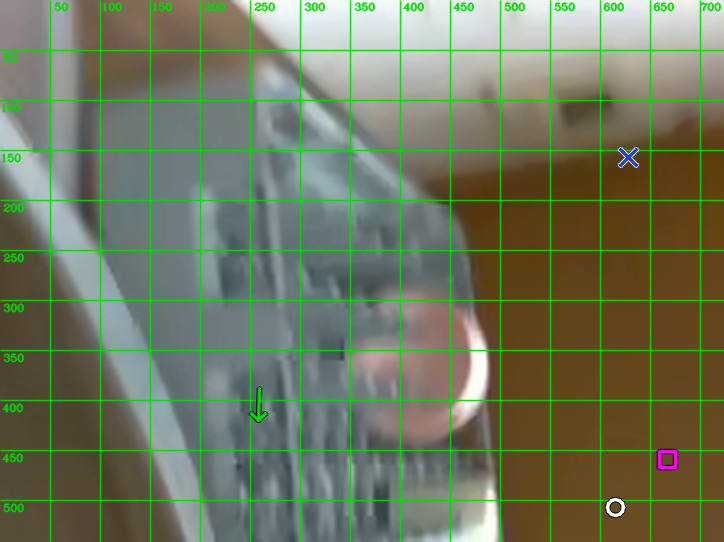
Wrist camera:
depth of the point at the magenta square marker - 43.8 inches
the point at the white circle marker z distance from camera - 43.9 inches
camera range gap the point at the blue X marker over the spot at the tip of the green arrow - 24.9 inches
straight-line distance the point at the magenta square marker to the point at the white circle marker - 2.9 inches
